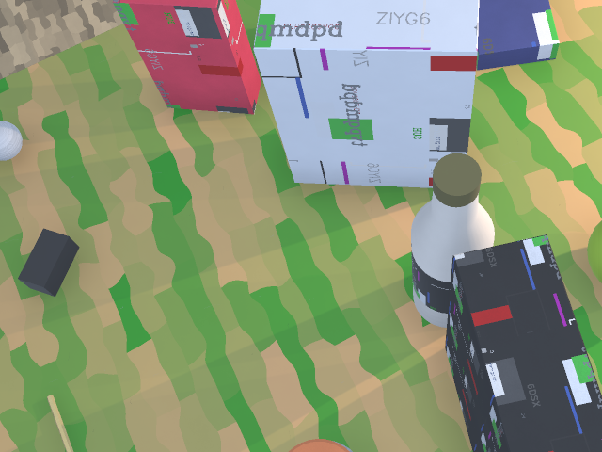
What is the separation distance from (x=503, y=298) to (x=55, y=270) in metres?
0.438

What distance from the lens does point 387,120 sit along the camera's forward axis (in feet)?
2.211

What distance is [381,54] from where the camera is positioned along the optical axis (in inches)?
23.31

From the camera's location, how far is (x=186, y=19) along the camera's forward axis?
706 mm

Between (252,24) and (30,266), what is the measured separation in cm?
33.6

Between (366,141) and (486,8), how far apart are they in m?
0.217

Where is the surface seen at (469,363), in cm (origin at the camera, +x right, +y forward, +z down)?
(11.3, 56.2, 9.2)

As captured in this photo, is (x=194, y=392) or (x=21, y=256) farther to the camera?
(x=21, y=256)

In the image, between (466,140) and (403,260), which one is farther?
(403,260)

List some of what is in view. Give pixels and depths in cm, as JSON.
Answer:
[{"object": "box", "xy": [369, 86], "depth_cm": 63.1}]

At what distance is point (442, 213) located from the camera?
551 millimetres

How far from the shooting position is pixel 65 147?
0.850 metres

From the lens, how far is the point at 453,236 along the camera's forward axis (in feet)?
1.875

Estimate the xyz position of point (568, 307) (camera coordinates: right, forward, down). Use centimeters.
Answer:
(15.9, 49.9, 4.8)

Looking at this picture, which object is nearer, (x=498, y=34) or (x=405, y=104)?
(x=405, y=104)

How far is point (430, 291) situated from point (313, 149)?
0.169 metres

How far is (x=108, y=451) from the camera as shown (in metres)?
0.719

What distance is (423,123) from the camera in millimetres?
673
